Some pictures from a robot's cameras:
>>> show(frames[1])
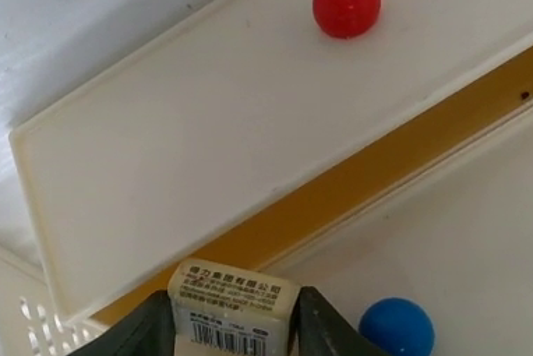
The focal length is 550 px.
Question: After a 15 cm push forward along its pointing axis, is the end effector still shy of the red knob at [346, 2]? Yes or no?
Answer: No

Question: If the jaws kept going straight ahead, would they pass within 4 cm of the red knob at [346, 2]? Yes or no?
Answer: No

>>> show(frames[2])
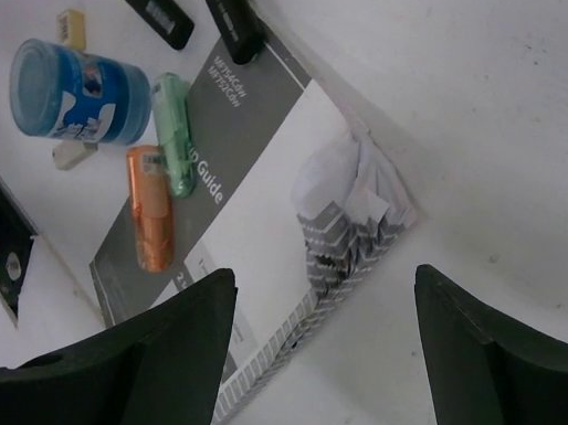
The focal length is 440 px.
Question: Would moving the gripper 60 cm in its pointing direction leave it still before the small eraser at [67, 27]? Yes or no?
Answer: No

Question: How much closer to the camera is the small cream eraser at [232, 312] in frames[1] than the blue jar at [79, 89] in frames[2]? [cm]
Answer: 15.5 cm

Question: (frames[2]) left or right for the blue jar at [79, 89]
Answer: Left

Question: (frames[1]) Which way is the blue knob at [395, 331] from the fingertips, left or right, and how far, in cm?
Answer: 4.0 cm right

